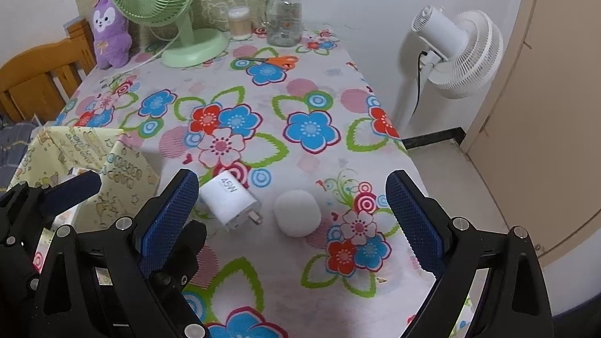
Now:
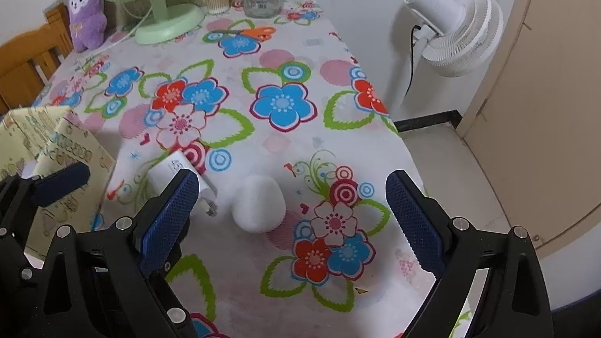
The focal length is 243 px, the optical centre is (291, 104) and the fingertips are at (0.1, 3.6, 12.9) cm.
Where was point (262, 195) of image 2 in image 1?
[299, 206]
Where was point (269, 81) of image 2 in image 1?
[298, 109]
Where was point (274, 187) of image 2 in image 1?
[309, 200]
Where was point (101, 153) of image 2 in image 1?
[148, 171]
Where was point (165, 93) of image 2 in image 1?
[202, 117]
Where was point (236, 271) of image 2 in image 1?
[280, 268]
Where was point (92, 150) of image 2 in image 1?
[142, 169]
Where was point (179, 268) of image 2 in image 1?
[228, 269]
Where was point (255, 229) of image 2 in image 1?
[295, 234]
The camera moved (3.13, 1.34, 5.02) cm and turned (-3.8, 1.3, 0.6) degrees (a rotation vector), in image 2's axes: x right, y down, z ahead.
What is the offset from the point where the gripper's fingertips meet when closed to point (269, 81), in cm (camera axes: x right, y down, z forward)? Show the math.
Same point in image 1: (298, 109)
Lens distortion: small
Without the rotation = (298, 109) rotated by (3.8, -1.3, -0.6) degrees = (292, 93)
Disparity in x = 292 − 269 = 23 px
Pixels from centre = 292 − 291 = 1 px
Depth = (focal length × move right − pixels from centre × move ahead) / disparity = (243 × 3.13 − 1 × 5.02) / 23 = (760.59 − 5.02) / 23 = 755.57 / 23 = 32.9 cm
Right of the camera = (x − centre x) × depth / focal length = (269 − 291) × 32.9 / 243 = -3.0 cm
Down from the camera = (y − centre y) × depth / focal length = (81 − 104) × 32.9 / 243 = -3.1 cm
Offset = (right, down, depth) − fingertips = (-3.0, -3.1, 32.9) − (0.1, 3.6, 12.9) = (-3.1, -6.7, 20.0) cm
Between the fingers? no
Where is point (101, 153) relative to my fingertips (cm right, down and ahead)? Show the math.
Same point in image 1: (148, 171)
Lens distortion: too large to triangulate
Estimated depth ≈ 20.4 cm
Right of the camera ≈ -21.1 cm
Down from the camera ≈ 5.4 cm
Offset = (right, down, depth) − fingertips = (-21.1, 5.4, 20.4) − (0.1, 3.6, 12.9) = (-21.2, 1.8, 7.5) cm
Between the fingers? no
